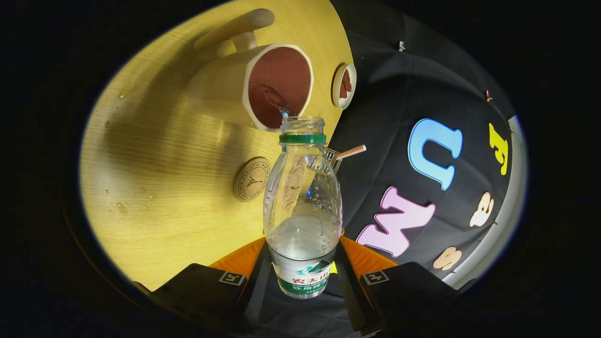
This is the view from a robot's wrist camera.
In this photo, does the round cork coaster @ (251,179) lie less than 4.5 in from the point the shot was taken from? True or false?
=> False
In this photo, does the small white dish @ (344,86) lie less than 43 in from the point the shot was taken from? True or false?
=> True
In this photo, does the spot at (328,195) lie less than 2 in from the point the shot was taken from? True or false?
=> False
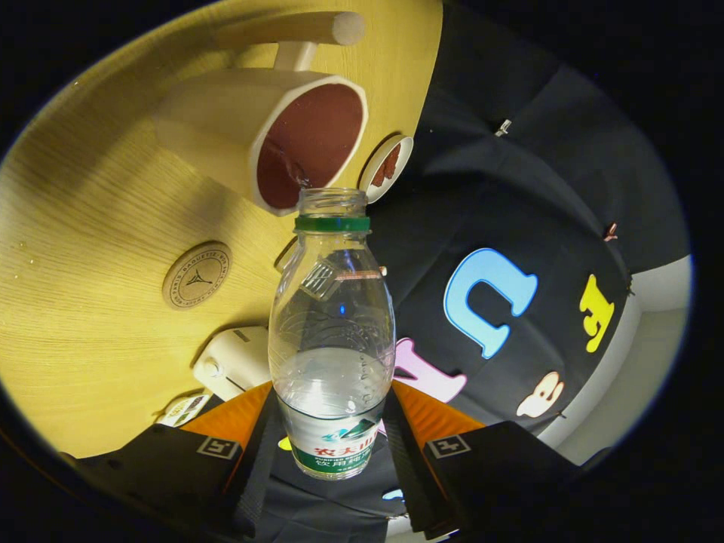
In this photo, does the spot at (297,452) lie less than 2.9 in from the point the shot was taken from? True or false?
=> False
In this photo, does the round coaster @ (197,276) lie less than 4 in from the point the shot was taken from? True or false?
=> False
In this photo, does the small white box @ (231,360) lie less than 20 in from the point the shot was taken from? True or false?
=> True
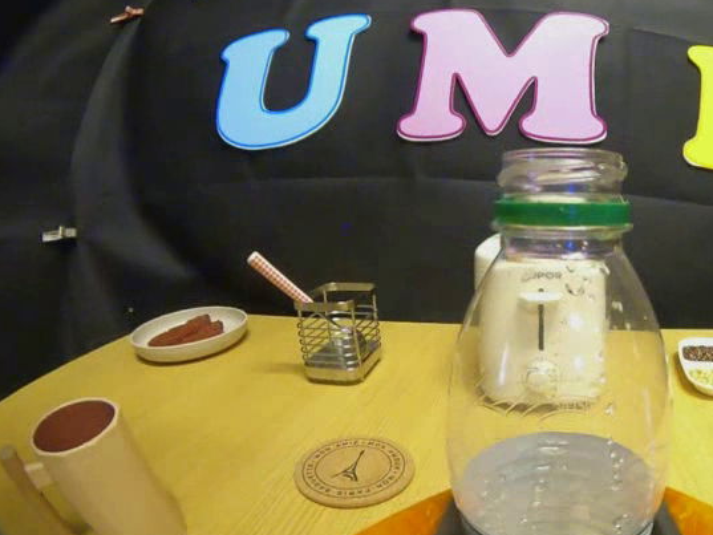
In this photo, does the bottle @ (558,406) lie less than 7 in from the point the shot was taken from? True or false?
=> True
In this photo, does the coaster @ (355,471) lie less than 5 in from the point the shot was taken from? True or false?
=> False
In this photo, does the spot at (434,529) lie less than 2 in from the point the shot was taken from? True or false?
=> False
